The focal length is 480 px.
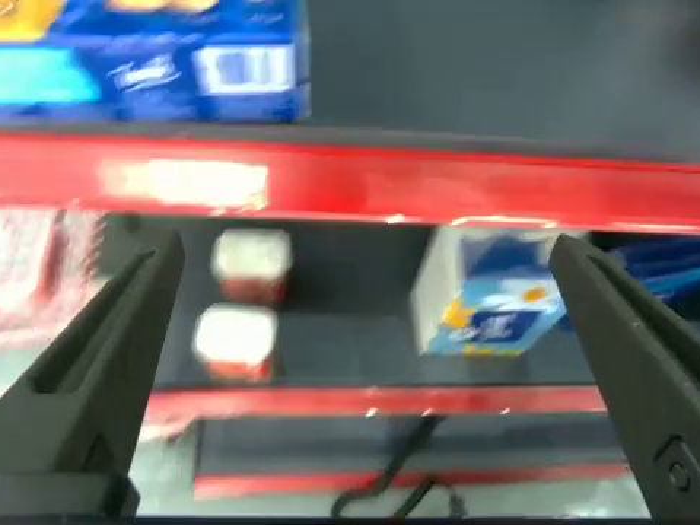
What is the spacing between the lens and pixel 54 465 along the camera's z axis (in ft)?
0.207

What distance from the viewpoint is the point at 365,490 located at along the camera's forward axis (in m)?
0.970

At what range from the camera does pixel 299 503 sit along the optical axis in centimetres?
96.8

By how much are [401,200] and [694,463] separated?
0.209 metres

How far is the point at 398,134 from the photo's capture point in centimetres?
24.9

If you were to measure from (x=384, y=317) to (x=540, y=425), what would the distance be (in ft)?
2.074

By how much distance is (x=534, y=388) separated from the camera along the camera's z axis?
25.02 inches

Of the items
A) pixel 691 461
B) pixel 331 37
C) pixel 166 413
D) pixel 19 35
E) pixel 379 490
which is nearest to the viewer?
pixel 691 461

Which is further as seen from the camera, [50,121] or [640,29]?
[640,29]

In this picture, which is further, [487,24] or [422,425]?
[422,425]

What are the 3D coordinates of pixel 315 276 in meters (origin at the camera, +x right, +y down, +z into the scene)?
(-0.051, 0.020, 0.692)

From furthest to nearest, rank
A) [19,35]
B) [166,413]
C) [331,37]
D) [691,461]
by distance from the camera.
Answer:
[166,413] > [331,37] > [19,35] > [691,461]

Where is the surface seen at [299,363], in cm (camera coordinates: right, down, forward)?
(-6.7, 13.3, 62.5)

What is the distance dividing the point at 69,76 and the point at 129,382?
7.10 inches

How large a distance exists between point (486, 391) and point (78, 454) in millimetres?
622

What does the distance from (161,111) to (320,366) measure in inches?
17.84

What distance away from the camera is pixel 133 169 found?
24.5cm

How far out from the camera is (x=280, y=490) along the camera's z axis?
96.7 centimetres

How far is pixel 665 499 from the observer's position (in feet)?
0.271

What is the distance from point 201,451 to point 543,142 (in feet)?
2.983

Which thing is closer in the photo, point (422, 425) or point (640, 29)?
point (640, 29)

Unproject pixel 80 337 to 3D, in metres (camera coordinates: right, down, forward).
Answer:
(-0.050, 0.014, 0.086)

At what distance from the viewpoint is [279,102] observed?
0.751 ft
